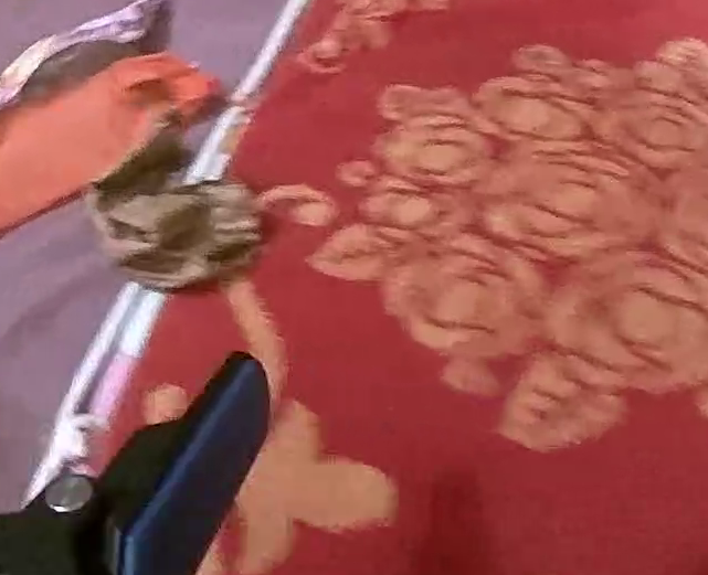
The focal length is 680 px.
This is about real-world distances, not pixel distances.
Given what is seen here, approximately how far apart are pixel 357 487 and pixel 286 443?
0.082 feet

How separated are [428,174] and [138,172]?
0.355 feet

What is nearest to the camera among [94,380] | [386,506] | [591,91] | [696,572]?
[696,572]

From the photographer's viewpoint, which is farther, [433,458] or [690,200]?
[690,200]

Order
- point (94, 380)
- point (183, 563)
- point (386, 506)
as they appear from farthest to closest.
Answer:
point (94, 380) > point (386, 506) > point (183, 563)

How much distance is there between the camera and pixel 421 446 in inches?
7.37

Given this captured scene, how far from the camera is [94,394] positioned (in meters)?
0.216

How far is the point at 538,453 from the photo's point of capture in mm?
179

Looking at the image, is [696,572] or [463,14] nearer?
[696,572]

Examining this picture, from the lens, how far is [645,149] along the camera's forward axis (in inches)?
9.58

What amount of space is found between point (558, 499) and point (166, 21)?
12.53 inches

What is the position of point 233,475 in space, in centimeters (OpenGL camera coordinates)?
(-2.0, -3.1, -10.7)

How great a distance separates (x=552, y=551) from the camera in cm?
16.1

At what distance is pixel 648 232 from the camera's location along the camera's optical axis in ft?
0.718

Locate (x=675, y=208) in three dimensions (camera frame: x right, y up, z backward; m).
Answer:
(0.114, 0.027, -0.223)

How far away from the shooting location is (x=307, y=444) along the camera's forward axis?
0.635 ft

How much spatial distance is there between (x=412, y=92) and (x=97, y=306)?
15.9 cm

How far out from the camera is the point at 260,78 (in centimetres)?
30.9

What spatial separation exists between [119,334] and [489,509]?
13.6cm

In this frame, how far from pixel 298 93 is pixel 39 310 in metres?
0.148

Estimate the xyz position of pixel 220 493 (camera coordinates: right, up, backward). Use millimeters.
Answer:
(-22, -32, -101)

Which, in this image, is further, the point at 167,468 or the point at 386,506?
the point at 386,506

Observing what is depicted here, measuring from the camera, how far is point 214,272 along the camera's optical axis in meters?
0.230
